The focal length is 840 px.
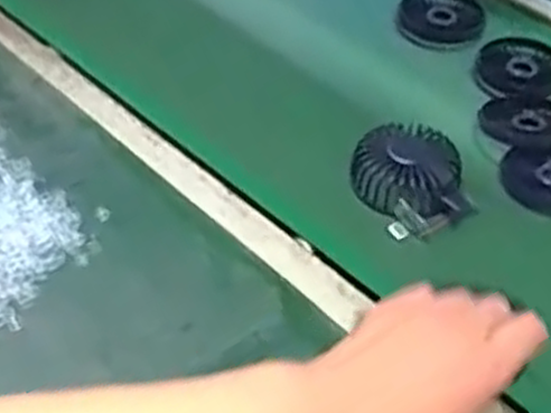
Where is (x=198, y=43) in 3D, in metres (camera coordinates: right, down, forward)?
(-0.077, -0.166, 0.885)

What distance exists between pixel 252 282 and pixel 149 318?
73mm

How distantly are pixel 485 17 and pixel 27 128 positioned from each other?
44.1 centimetres

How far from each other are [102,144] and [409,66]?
298mm

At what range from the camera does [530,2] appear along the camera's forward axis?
2.774 ft

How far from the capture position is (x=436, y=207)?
0.64 m

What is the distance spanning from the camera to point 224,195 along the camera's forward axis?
0.66 metres

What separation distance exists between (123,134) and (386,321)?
1.155 feet

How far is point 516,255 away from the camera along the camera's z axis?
0.67 metres

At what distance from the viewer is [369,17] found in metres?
0.85

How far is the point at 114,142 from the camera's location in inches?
26.80

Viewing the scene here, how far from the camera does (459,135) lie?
719 millimetres

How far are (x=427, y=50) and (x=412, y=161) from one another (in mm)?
193

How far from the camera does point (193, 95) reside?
88.4cm

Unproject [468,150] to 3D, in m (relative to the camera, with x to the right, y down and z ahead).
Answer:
(0.164, -0.047, 0.704)

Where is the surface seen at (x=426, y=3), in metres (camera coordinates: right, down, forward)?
(0.152, -0.203, 0.847)

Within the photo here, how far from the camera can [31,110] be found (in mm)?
714
